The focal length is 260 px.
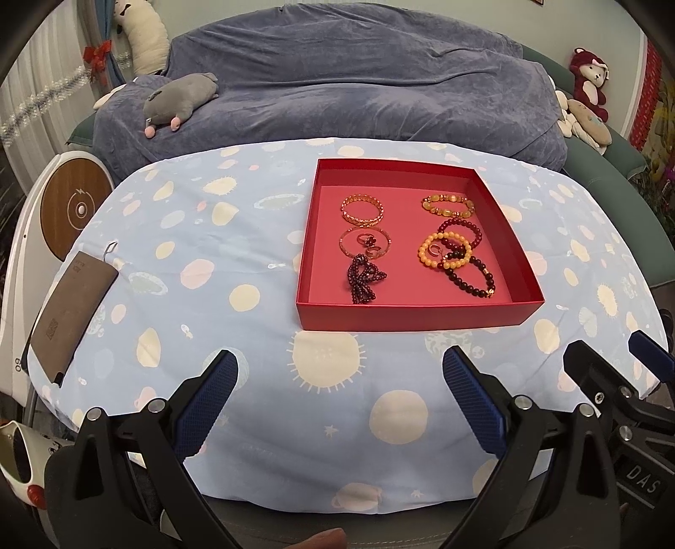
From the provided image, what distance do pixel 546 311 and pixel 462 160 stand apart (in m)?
0.353

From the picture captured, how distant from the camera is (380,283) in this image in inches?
10.85

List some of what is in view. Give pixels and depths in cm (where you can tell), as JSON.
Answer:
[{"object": "yellow bracelet", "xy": [444, 249]}, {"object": "worktop", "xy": [203, 237], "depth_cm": 32.2}, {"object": "gold bangle", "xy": [362, 209]}, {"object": "amber bracelet", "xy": [448, 204]}, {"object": "maroon bracelet", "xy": [461, 232]}, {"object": "brown pouch", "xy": [70, 311]}]

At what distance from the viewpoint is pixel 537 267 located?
0.287 meters

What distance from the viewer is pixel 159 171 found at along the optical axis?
0.461 meters

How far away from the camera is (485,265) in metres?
0.286

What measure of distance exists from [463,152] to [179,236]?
0.575 meters

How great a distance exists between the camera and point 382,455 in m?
0.173

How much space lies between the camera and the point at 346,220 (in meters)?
0.332

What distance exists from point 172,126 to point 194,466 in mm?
1111

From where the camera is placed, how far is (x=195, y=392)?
73 mm

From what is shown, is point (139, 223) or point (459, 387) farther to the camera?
point (139, 223)

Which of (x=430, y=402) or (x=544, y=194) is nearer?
(x=430, y=402)

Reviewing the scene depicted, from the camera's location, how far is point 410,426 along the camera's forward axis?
186 millimetres

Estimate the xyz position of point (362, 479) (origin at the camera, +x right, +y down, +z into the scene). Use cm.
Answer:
(2.0, 16.4, 16.0)

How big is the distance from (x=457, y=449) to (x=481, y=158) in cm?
55.3

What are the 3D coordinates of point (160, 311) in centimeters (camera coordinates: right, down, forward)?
(-20.8, 4.4, 25.0)

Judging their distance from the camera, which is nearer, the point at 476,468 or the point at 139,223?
the point at 476,468
